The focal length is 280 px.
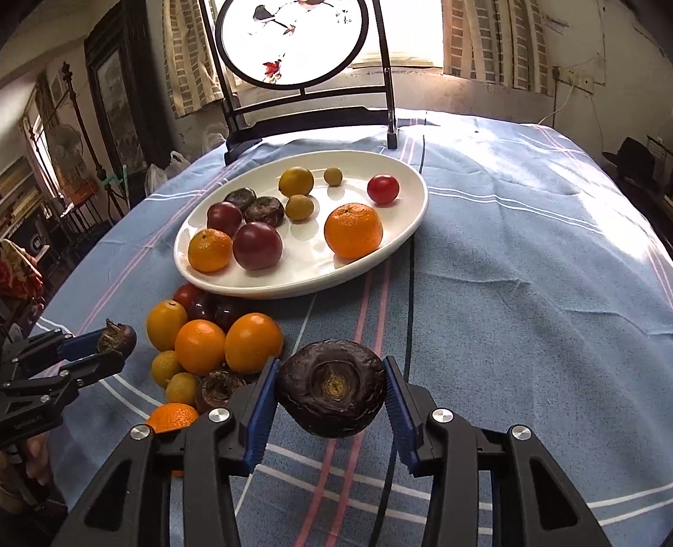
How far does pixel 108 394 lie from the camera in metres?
0.156

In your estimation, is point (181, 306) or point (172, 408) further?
point (181, 306)

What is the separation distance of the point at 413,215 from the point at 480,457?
195 mm

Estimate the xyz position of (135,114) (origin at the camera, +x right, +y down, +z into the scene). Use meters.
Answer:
(-1.146, -0.953, 1.071)

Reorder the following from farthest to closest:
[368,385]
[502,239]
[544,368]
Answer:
[502,239], [544,368], [368,385]

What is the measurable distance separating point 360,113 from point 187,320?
489 millimetres

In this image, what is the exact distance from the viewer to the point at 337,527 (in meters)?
0.089

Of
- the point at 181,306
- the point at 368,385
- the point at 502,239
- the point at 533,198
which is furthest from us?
the point at 533,198

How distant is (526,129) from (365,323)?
706 millimetres

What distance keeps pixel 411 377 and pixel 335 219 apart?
125 mm

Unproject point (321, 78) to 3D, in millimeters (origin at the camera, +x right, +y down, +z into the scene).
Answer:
(-27, -388, 444)

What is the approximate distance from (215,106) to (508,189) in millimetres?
1441

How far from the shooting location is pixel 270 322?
6.30 inches

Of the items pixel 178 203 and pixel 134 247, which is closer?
pixel 134 247

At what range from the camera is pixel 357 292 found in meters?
0.205

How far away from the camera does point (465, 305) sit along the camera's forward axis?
0.588 ft

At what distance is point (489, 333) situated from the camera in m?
0.158

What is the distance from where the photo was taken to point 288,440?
128 millimetres

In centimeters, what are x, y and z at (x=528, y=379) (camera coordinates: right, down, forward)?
(11.8, 6.2, 12.9)

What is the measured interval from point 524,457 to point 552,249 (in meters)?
0.232

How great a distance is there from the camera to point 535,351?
0.141 m

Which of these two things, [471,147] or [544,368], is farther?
[471,147]

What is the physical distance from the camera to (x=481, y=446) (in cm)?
6.1
